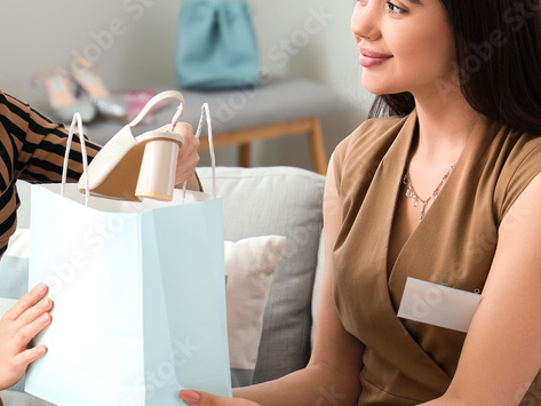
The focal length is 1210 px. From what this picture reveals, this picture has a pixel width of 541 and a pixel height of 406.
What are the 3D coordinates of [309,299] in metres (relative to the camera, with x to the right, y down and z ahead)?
(0.07, 0.16, 2.06)

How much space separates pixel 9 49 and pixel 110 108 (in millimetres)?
479

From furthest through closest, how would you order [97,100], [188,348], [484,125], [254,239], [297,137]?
[297,137], [97,100], [254,239], [484,125], [188,348]

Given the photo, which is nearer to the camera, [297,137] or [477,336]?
[477,336]

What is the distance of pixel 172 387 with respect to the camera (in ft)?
4.41

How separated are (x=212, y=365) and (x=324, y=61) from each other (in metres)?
3.11

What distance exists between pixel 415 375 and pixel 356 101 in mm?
2753

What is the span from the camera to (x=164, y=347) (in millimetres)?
1338

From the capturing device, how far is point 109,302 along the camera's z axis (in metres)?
1.35

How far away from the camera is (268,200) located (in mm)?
2104

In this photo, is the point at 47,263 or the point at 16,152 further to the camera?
the point at 16,152

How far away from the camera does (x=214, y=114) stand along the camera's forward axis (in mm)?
3816

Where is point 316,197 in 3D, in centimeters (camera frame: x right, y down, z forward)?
(8, -1, 210)

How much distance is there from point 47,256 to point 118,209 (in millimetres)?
167

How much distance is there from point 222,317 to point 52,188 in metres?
0.32

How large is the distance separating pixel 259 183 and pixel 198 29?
2.03 meters

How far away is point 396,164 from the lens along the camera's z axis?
1.71m

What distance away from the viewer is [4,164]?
5.64 feet

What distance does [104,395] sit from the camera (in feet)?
4.45

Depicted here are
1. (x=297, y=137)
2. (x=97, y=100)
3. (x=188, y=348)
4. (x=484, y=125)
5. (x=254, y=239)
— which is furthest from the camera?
(x=297, y=137)

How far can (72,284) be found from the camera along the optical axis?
1.39 m

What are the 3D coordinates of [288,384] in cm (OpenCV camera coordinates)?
(3, 25, 168)

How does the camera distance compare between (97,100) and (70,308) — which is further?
(97,100)
